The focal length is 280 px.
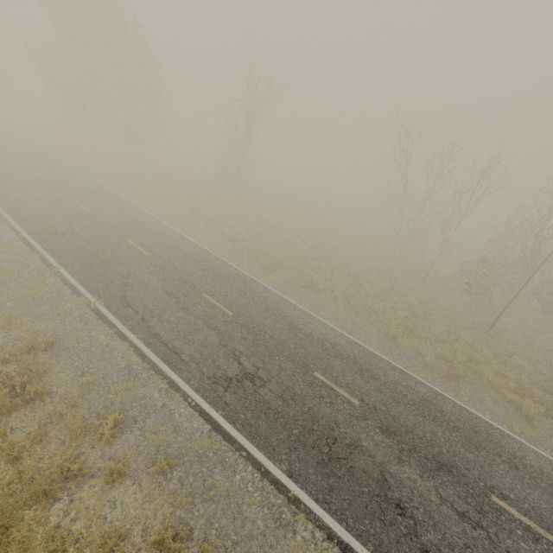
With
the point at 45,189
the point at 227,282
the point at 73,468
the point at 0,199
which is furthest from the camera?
the point at 45,189

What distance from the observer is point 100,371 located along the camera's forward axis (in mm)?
7973

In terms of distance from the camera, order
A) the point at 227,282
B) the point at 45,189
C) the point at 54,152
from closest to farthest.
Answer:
the point at 227,282
the point at 45,189
the point at 54,152

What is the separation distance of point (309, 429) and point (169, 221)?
16.3 meters

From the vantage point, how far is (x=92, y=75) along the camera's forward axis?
26484 millimetres

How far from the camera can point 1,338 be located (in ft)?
26.5

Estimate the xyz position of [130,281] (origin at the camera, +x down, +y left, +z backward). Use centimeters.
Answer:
(20, 619, -1175)

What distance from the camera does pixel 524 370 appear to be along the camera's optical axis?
1536 cm

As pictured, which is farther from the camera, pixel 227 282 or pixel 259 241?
pixel 259 241

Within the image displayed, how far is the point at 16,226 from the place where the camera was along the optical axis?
42.9 feet

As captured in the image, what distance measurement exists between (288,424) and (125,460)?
163 inches

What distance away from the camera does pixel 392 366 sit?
11.8m

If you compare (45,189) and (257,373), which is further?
(45,189)

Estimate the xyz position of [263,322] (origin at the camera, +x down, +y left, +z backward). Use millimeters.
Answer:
(1974, 535, -11805)

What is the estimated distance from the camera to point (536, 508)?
25.8ft

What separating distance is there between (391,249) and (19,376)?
30.3 meters

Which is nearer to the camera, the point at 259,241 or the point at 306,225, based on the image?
the point at 259,241

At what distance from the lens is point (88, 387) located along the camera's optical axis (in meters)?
7.52

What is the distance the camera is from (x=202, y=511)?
590 cm

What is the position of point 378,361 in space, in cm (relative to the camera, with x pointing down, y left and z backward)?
(365, -439, -1186)
